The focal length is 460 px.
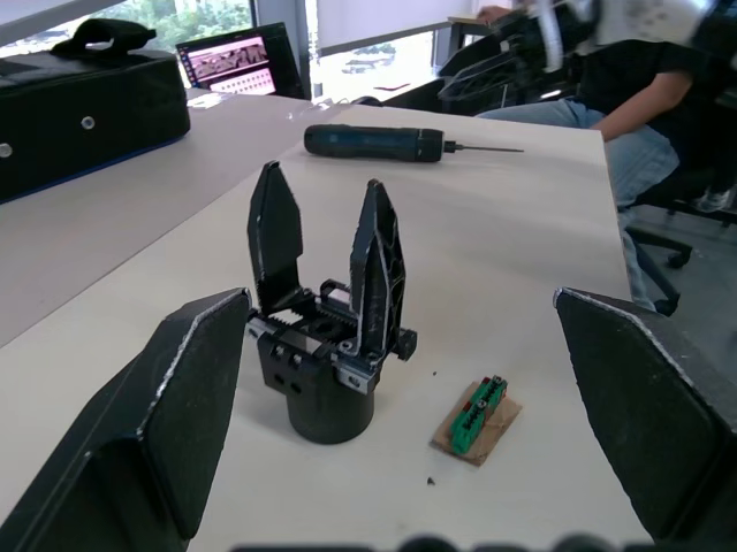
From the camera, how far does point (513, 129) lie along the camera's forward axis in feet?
2.09

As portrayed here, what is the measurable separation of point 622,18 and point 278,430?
40.4 centimetres

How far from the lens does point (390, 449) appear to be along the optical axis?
0.23m

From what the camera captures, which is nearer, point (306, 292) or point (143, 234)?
point (306, 292)

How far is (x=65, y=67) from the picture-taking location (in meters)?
0.47

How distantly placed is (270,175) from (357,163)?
0.35 m

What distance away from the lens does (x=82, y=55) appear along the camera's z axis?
52.7 cm

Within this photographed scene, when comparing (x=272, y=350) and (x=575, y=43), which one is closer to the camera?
(x=272, y=350)

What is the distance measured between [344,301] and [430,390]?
0.08 m

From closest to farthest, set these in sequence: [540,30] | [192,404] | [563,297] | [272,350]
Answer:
[192,404] < [563,297] < [272,350] < [540,30]

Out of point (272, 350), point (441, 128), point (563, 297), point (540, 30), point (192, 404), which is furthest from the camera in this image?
point (441, 128)

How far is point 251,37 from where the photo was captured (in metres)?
0.99

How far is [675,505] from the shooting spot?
65 millimetres

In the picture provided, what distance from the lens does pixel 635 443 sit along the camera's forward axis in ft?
0.24

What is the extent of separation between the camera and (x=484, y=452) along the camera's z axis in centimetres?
22.5

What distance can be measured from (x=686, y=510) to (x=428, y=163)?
1.622ft

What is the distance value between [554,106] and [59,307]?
1199 millimetres

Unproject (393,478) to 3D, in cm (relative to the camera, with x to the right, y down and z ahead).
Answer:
(1.2, 10.1, 21.7)

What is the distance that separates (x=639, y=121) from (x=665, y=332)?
118.6cm

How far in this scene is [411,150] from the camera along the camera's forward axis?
20.48 inches

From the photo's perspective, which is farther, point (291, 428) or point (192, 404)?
point (291, 428)

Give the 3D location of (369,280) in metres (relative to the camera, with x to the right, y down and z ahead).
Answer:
(0.000, 0.004, 0.179)

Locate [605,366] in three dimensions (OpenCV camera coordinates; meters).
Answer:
(0.043, 0.018, 0.082)
